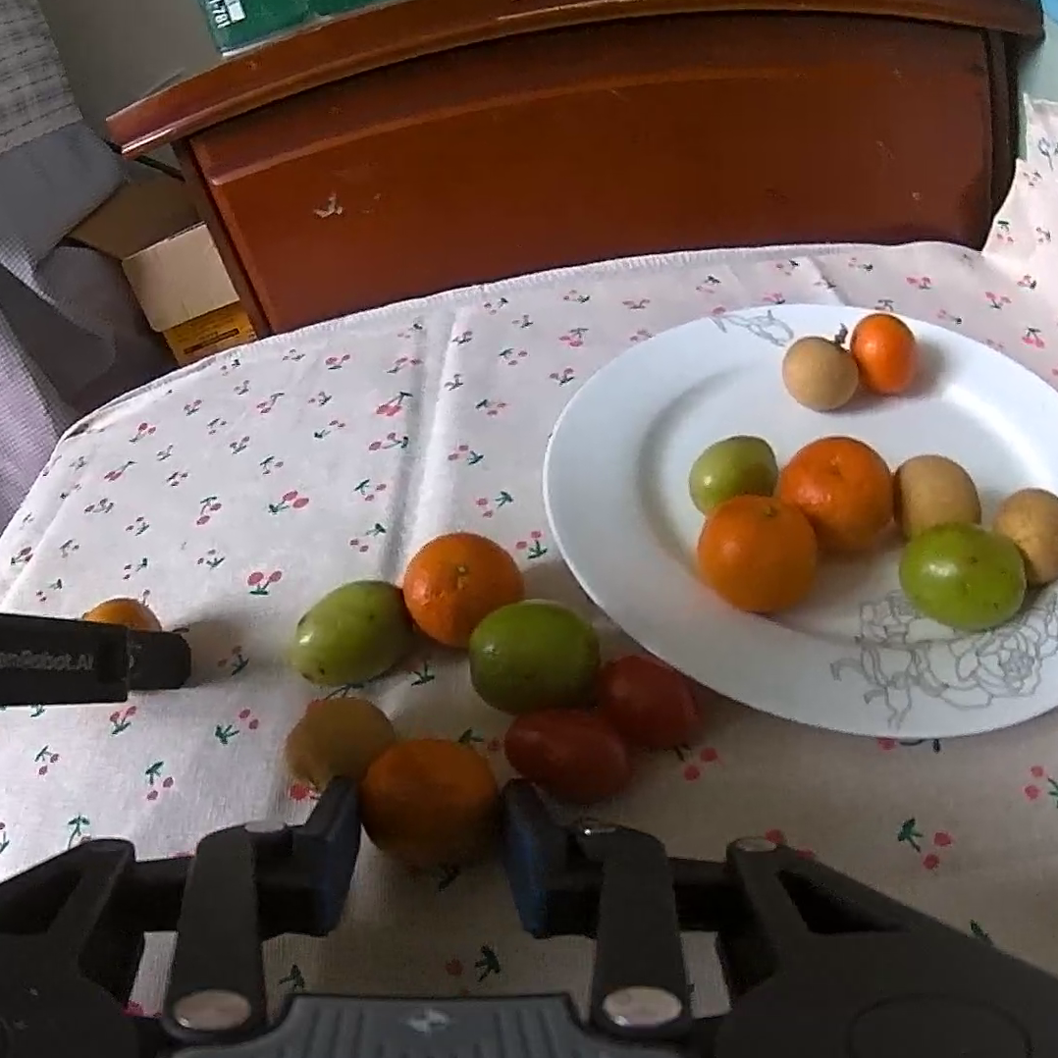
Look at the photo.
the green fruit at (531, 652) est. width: 31 mm
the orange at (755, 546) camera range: 166 mm
